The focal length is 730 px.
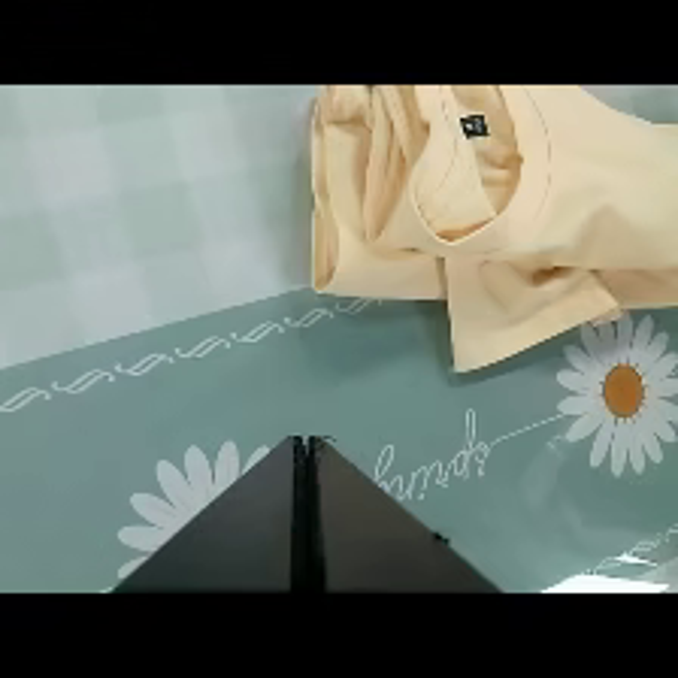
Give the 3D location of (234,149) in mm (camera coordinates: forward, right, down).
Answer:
(434, -49, -120)

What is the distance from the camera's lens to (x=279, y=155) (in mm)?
443

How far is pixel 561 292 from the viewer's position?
44.0cm

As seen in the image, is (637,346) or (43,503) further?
(637,346)

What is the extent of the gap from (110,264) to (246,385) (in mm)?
103

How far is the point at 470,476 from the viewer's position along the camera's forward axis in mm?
477

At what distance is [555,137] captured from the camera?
0.389m

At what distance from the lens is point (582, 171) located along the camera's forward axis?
0.390 metres

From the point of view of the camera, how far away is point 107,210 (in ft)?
1.330

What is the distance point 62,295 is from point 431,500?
25.6 cm

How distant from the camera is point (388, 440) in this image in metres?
0.457

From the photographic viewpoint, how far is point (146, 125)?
416mm

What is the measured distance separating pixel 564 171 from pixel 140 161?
0.767ft

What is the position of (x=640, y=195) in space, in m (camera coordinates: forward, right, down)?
(0.398, 0.177, -0.085)

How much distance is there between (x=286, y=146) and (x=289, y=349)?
124mm

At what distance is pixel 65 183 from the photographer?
39.9 cm

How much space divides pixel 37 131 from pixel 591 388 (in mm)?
397

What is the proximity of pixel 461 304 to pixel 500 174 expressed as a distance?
3.35 inches

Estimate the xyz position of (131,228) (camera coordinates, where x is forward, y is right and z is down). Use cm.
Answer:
(41.0, -10.4, -6.9)
